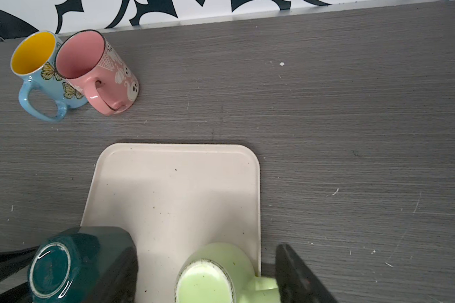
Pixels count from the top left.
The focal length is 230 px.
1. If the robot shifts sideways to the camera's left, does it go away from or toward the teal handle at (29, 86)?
toward
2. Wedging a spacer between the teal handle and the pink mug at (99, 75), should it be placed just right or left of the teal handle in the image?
right
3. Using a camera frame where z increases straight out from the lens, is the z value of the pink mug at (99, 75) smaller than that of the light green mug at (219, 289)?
no
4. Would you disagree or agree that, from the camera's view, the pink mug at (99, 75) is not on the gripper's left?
disagree
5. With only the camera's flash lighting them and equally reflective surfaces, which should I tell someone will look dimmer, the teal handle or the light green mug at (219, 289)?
the teal handle
